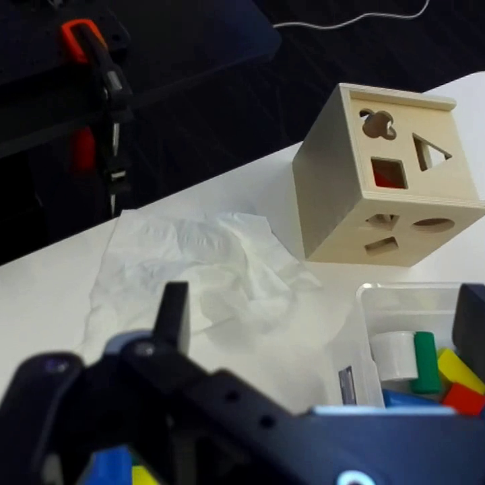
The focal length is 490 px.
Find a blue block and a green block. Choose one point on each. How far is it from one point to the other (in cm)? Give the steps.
Blue block: pixel (397, 396), depth ≈ 50.5 cm
Green block: pixel (427, 382), depth ≈ 52.0 cm
Difference across the image ≈ 3.8 cm
Depth difference = 52.0 − 50.5 = 1.5 cm
Distance = √(difference across the image² + depth difference²) = √(3.8² + 1.5²) = 4.1 cm
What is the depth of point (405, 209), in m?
0.479
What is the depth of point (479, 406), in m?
0.522
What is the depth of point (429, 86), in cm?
206.5
